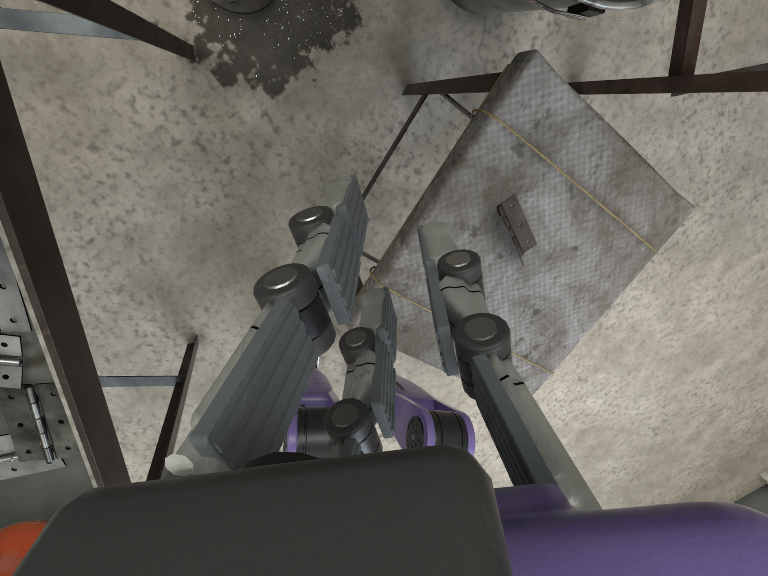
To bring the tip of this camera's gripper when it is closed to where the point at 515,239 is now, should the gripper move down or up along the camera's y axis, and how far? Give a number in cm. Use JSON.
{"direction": "up", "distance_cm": 5.4}

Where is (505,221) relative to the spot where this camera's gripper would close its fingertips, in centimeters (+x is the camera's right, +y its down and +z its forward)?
(13.6, -7.3, 30.8)

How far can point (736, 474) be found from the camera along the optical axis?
185.4 centimetres

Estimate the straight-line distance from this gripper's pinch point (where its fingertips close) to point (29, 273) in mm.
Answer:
271

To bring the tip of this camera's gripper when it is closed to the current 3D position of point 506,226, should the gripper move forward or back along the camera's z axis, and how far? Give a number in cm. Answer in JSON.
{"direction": "forward", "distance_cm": 30.2}

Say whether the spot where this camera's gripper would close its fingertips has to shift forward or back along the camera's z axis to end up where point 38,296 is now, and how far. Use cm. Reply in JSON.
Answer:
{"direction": "forward", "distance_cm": 12.0}

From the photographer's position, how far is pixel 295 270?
9.6 centimetres

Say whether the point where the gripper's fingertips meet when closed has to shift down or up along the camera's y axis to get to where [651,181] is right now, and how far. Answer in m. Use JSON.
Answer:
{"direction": "up", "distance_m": 0.127}

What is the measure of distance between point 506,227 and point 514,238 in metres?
0.04

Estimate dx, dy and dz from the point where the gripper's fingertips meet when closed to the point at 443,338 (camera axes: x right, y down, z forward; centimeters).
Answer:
(1.0, 1.9, -4.3)

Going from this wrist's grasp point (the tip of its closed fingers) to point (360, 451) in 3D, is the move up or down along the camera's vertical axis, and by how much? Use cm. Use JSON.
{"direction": "down", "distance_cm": 5.6}

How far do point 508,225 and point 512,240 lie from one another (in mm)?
23

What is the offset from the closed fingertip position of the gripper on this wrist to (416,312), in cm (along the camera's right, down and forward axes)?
(3.4, 3.6, 34.2)

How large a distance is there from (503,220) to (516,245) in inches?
1.83

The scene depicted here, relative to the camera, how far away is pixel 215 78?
76.3cm

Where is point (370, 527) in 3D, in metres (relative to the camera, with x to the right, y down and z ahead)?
(-0.001, 0.013, 0.021)

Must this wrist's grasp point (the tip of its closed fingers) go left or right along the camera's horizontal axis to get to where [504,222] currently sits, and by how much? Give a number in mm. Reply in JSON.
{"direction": "right", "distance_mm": 132}

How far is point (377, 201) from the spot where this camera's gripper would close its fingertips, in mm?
806

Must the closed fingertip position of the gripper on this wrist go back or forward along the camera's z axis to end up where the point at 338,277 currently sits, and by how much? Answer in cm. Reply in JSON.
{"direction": "back", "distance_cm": 5.0}

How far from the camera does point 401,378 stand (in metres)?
0.91
